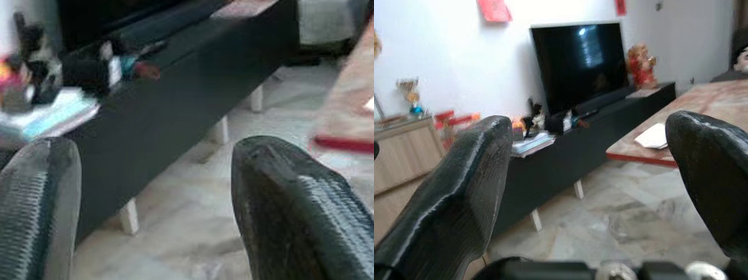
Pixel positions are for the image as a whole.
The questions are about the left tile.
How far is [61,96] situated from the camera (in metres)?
1.168

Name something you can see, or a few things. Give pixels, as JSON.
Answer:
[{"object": "long low black TV stand", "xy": [178, 99]}]

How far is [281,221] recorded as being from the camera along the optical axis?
3.03 inches

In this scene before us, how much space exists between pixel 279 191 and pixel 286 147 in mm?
19

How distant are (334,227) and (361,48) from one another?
2.841 feet

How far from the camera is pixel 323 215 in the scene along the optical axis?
2.76 inches

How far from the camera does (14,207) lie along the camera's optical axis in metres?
0.067

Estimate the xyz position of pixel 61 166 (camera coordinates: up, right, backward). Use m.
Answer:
(-0.004, -0.020, -0.079)

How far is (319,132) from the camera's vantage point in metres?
0.595

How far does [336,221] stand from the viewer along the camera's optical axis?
2.70 inches

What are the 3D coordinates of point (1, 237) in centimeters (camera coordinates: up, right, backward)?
(-1.3, -2.4, -6.2)

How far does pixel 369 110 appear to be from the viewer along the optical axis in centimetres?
62.9

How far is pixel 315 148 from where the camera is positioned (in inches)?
23.42
